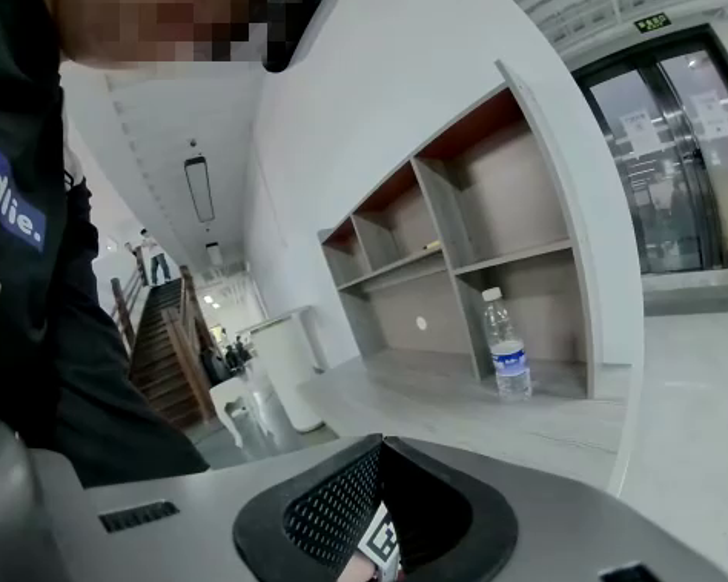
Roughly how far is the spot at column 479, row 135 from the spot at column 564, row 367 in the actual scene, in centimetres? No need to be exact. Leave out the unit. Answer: 53
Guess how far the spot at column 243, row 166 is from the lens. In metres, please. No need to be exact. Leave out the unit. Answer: 2.45
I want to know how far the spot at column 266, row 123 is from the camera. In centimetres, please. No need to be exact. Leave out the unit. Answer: 156
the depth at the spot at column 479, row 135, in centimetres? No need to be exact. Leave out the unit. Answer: 42
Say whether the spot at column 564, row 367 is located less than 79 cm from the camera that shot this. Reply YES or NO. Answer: YES
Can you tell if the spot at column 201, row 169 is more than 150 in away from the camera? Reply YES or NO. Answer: NO
